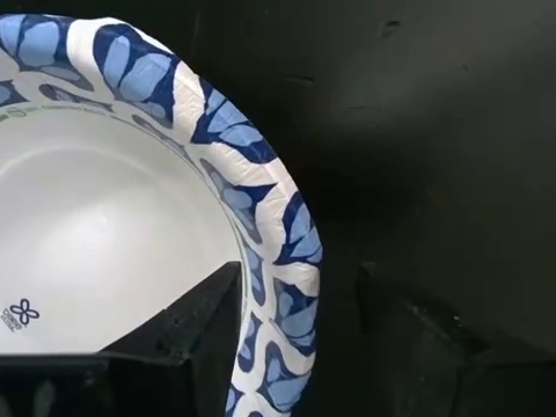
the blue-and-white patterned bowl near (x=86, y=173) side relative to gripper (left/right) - Left.
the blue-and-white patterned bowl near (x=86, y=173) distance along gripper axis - 0.055 meters.
